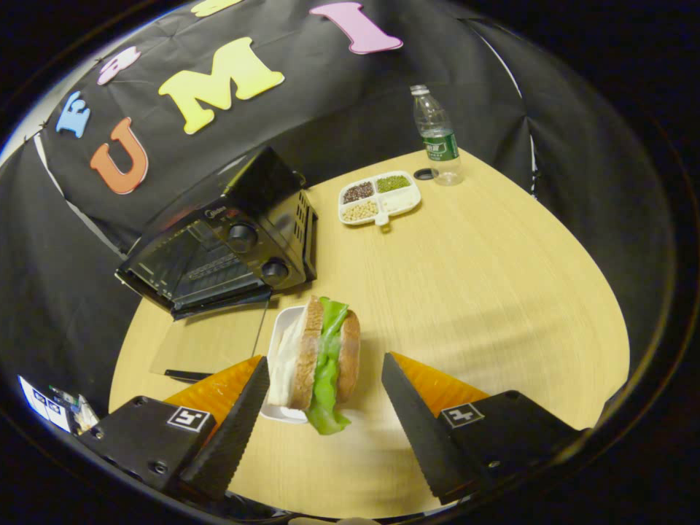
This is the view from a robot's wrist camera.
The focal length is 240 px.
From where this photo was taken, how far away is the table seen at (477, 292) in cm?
23.9
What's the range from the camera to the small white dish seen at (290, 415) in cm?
20.0
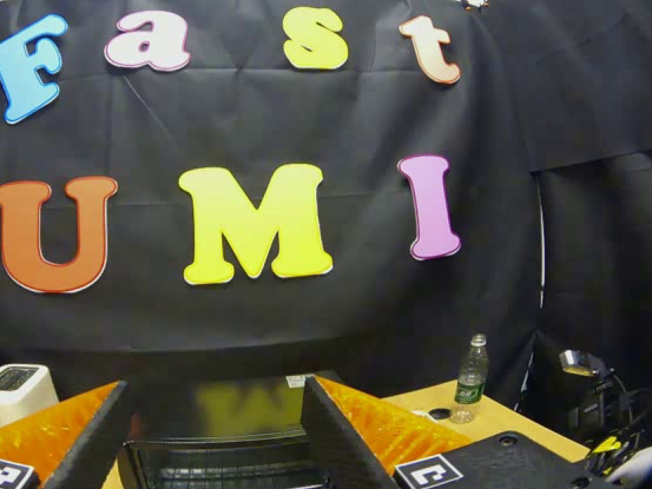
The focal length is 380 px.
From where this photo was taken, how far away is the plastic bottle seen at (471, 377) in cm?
63.0
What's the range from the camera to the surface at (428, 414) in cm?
70.0
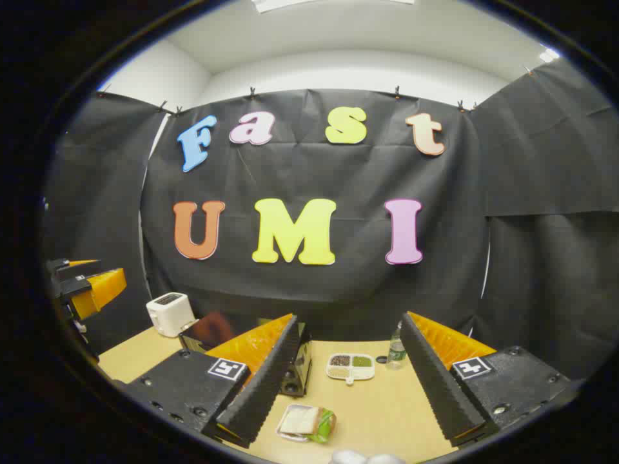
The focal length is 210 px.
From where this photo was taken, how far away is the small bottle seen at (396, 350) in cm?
48.7
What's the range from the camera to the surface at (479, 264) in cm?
70.6
